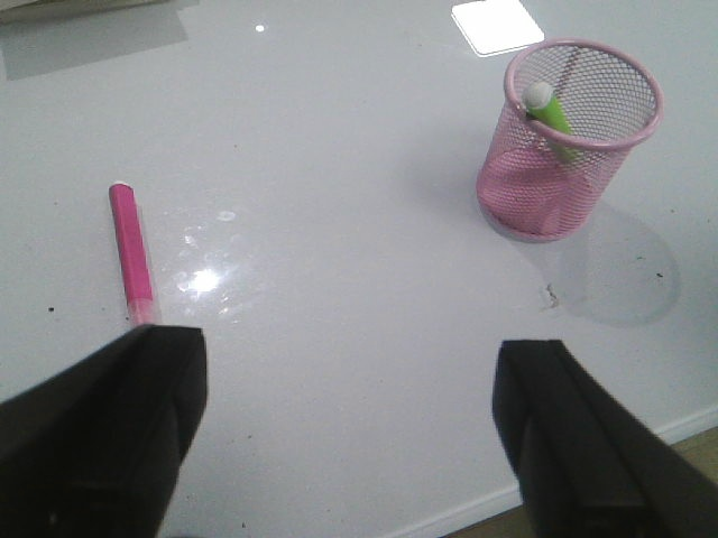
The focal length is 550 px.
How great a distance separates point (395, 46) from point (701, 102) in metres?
0.257

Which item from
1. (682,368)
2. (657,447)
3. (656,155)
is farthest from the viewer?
(656,155)

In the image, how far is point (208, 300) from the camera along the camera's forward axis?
0.349 meters

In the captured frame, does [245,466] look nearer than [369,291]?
Yes

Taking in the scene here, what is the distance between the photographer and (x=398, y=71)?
46.9cm

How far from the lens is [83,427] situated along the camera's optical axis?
79 millimetres

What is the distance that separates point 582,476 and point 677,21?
562 mm

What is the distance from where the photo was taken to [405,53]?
481 millimetres

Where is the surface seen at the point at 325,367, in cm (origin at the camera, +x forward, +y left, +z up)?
(32.8, 2.0, -7.3)

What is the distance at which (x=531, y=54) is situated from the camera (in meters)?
0.335

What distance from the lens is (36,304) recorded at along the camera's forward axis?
1.133ft

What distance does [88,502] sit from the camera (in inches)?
2.83

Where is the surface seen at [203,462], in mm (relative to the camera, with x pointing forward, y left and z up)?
(298, 84, -117)

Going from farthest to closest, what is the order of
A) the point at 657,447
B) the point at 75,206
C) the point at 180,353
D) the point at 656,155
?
1. the point at 656,155
2. the point at 75,206
3. the point at 180,353
4. the point at 657,447

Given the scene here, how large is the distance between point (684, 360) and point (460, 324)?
13.5 cm

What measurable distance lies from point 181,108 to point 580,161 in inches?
11.92

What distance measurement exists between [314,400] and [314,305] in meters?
0.060

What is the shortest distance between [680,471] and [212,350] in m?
0.291

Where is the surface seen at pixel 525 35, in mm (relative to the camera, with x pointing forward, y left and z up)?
(498, -149, 188)

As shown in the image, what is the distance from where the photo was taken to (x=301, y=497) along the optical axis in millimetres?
291

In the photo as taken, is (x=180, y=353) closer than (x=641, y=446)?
No

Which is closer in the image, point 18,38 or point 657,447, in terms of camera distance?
point 657,447

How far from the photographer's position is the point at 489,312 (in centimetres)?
35.0
